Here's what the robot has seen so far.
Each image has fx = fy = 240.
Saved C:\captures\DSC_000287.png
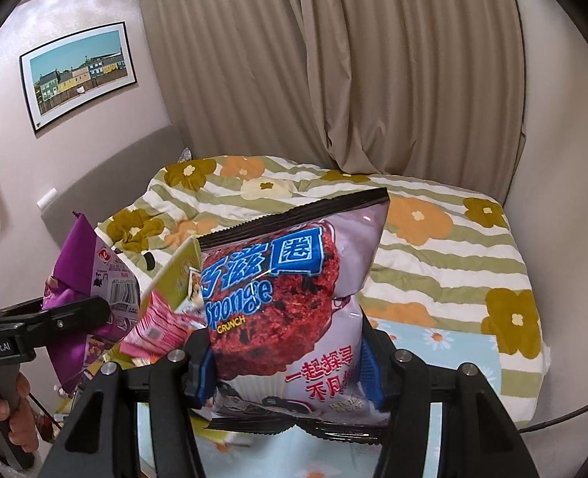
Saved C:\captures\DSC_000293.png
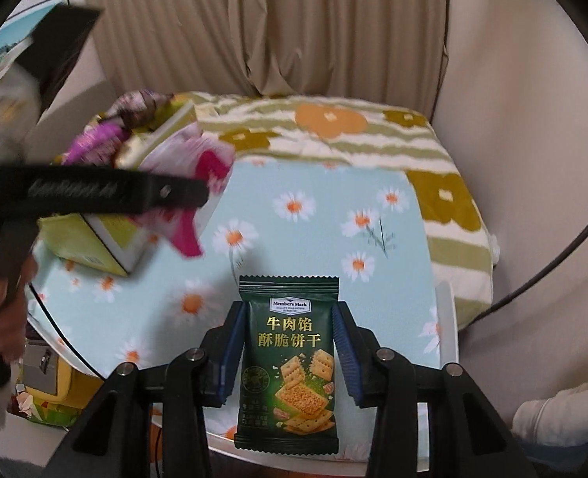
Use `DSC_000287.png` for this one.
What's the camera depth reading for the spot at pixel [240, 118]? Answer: About 1323 mm
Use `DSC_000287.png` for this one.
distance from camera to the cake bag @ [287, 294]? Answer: About 82 mm
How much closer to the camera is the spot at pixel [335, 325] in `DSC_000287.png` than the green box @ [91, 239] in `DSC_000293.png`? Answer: 127 mm
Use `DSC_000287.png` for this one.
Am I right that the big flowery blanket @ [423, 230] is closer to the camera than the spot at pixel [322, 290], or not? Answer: No
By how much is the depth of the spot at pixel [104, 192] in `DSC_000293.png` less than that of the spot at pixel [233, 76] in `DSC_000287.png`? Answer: 1061 mm
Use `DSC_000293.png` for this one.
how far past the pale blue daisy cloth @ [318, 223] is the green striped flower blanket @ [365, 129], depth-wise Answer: About 515 mm
